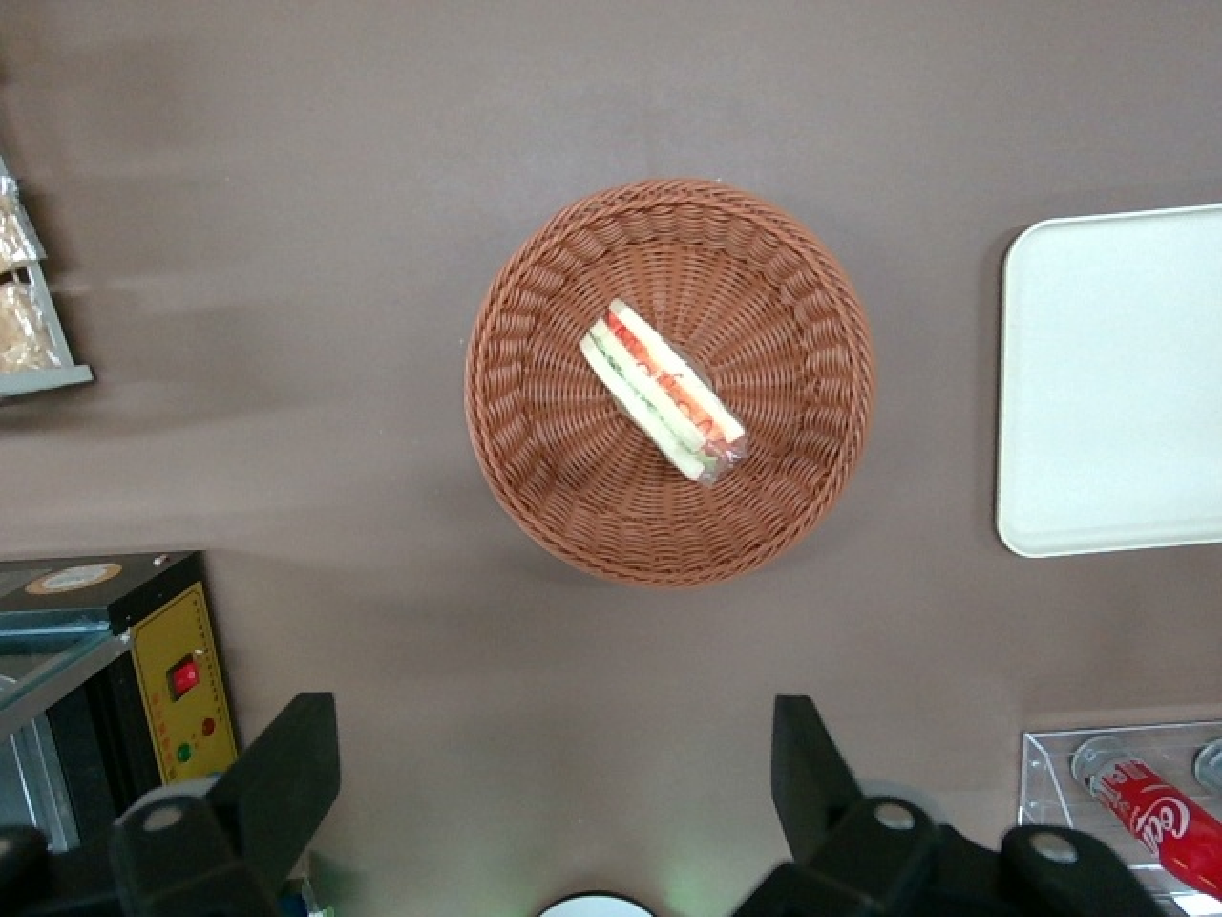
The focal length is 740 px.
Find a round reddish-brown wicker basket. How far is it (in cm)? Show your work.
Pixel: (535, 438)
Opposite edges: (464, 383), (873, 383)
Size in pixels = 873 - 464 = 409 px
Physical size ≈ 29.1 cm
Depth = focal length · physical size / size in pixels = 740 · 29.1 / 409 = 52.7 cm
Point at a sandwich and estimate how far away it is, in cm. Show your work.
Pixel: (661, 390)
Opposite edges: (632, 419), (690, 367)
Size in pixels = √((690 - 632)² + (419 - 367)²) = 78 px
Physical size ≈ 5.2 cm
Depth = focal length · physical size / size in pixels = 740 · 5.2 / 78 = 49.3 cm
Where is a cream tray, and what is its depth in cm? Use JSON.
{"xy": [1117, 383], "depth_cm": 57.8}
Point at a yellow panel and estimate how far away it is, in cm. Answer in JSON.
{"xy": [144, 679], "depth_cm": 53.1}
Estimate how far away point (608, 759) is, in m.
0.66
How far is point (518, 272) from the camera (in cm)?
51.0
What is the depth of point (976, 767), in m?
0.66
